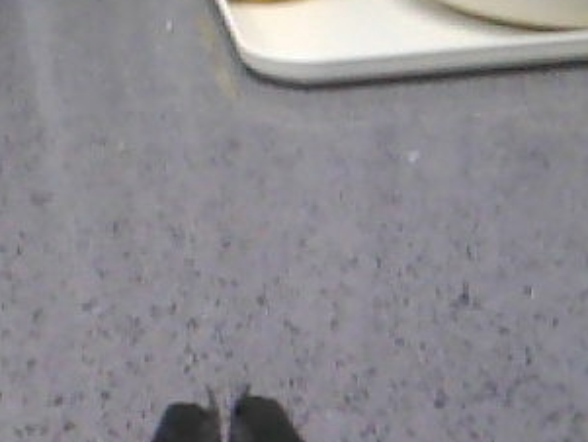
<question>Can you measure pixel (x=415, y=266) to pixel (x=493, y=163)? Use m. Tell me briefly.</question>
<answer>Around 0.08 m, point to point.</answer>
<question>farther from camera: pixel (x=415, y=266) than pixel (x=221, y=165)? (Y/N)</question>
<answer>N.</answer>
<question>How far is pixel (x=215, y=290) from where the picture was taken? Use m. Tell me briefly.</question>
<answer>Its depth is about 0.27 m.</answer>
<question>If you measured straight from pixel (x=221, y=165) to pixel (x=288, y=241) with a ruler, what would you get? Use m. Tell me briefly.</question>
<answer>Approximately 0.06 m.</answer>
